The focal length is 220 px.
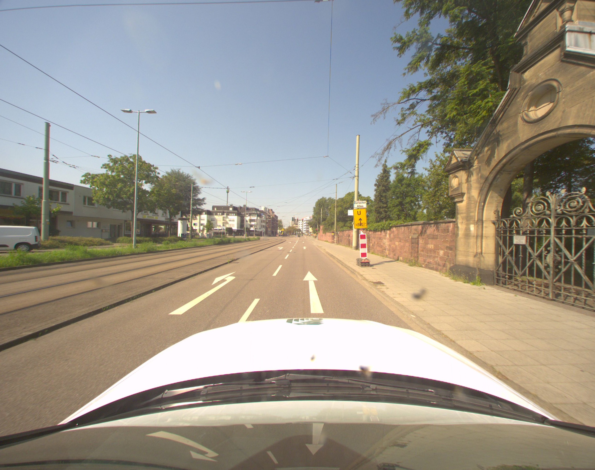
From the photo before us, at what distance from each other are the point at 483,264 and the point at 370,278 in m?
3.13

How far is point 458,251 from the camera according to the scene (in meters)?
7.19

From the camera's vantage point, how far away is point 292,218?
61.4m

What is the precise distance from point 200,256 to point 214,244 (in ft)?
44.3

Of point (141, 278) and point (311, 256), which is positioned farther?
point (311, 256)

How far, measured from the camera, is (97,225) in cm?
3305

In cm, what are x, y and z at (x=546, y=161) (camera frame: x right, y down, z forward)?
(1010, -295, 919)

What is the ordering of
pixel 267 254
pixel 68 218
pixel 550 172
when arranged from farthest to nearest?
pixel 68 218 → pixel 267 254 → pixel 550 172

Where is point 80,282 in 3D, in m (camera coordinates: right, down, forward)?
(-6.69, 1.46, 6.74)

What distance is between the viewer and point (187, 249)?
2064 cm

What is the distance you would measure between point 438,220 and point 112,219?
4309 centimetres

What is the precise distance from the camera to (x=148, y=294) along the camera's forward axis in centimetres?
578

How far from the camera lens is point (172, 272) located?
28.3 ft

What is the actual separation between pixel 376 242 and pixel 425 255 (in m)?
6.42

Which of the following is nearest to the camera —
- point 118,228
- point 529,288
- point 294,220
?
point 529,288

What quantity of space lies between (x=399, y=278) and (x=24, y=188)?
3551 centimetres

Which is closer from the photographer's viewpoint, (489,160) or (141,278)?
(489,160)

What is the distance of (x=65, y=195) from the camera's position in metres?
27.0

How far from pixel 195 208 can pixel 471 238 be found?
7004cm

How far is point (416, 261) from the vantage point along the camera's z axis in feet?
32.3

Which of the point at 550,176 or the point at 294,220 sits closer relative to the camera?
the point at 550,176

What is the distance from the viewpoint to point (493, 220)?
631 centimetres

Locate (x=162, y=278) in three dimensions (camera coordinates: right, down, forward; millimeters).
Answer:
(-4696, 1497, 7525)
